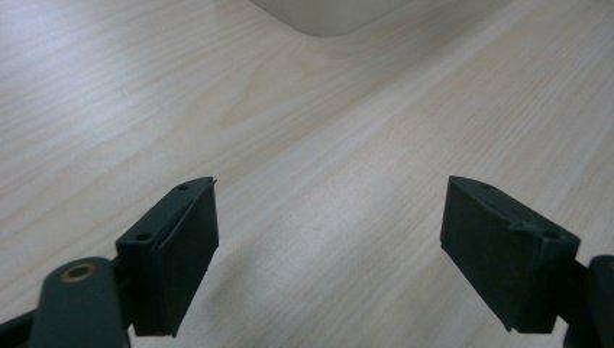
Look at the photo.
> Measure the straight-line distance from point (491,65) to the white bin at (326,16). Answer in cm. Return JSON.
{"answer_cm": 10.5}
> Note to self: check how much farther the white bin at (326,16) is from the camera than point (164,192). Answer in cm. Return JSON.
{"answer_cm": 5.2}
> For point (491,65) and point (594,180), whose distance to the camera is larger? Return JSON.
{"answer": "point (491,65)"}
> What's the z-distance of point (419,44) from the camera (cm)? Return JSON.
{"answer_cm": 19.8}
